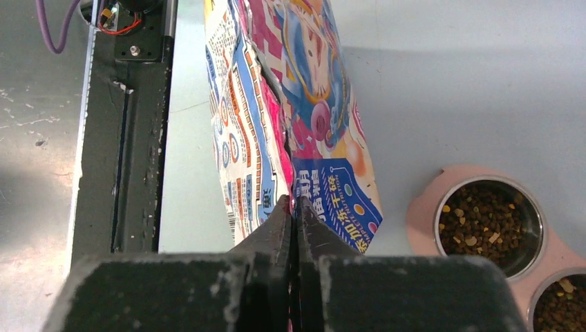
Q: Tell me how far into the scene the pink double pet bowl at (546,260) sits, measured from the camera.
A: 34.9 centimeters
